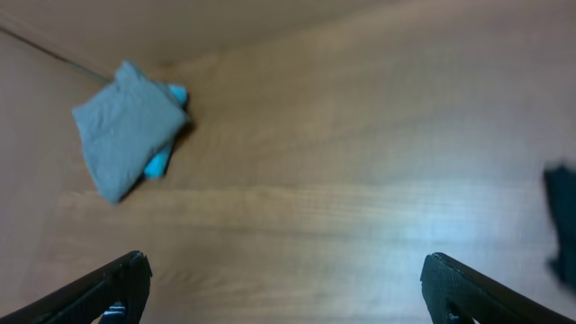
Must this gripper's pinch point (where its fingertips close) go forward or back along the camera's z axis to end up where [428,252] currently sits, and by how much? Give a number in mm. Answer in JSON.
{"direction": "forward", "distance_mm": 286}

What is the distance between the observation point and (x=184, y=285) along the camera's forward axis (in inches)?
21.11

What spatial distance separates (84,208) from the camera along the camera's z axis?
77.2 cm

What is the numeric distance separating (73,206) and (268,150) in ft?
2.024

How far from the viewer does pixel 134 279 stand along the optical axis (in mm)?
86

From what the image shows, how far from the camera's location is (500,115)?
40.1cm

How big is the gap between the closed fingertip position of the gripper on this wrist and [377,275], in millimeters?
351

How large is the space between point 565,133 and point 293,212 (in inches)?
14.93

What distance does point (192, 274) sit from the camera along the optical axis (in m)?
0.537

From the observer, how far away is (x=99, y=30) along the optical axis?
722 mm

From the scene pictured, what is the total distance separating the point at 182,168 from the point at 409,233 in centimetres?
48.2

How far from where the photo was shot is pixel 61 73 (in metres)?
0.884

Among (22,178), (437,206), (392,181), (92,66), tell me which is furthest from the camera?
(92,66)

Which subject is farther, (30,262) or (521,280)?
(30,262)

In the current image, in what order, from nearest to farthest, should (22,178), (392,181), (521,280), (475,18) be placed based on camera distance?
(521,280)
(392,181)
(475,18)
(22,178)

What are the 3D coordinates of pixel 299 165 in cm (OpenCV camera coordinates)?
(2.5, 0.8, 51.9)

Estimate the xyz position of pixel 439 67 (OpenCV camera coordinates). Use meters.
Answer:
(0.249, -0.151, 0.467)

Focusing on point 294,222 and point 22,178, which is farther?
point 22,178

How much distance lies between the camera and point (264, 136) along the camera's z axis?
58.0 centimetres

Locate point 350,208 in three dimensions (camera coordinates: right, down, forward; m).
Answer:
(0.100, 0.073, 0.449)

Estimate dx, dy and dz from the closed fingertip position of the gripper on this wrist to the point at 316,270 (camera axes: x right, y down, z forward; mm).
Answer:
(47, 130, 344)

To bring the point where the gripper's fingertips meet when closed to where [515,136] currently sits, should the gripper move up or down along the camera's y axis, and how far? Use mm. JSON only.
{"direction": "up", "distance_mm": 67}

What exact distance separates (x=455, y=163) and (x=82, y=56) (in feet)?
3.208

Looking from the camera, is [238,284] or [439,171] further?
[238,284]

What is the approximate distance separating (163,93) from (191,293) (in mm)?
424

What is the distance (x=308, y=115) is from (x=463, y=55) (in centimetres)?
26.8

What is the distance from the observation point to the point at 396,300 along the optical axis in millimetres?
378
